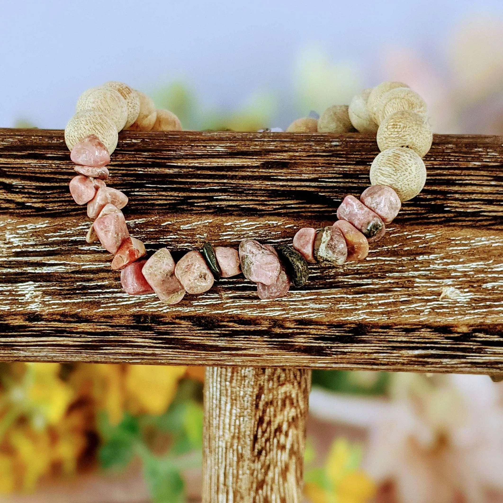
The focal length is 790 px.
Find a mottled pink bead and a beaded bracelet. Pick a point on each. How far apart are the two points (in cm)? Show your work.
Mottled pink bead: at (163, 277), depth ≈ 11.9 cm
Beaded bracelet: at (251, 255), depth ≈ 11.8 cm
Offset across the image ≈ 1.4 cm
Depth offset = 11.9 - 11.8 = 0.1 cm
Total distance = √(offset across the image² + depth offset²) = √(1.4² + 0.1²) = 1.4 cm
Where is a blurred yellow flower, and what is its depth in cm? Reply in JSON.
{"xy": [152, 387], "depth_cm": 22.6}
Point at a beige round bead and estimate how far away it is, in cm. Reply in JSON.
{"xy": [399, 172], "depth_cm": 12.0}
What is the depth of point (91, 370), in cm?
22.2
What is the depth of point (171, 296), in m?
0.12
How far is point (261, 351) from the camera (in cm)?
12.3
